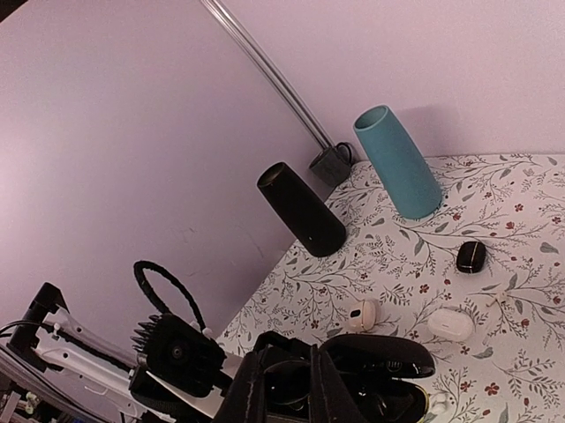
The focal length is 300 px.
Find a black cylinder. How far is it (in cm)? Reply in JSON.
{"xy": [301, 209], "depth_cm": 58.4}
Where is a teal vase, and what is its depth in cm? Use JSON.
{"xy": [412, 189], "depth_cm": 49.6}
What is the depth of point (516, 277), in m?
0.326
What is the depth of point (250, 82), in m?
0.750
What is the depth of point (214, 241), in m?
0.729
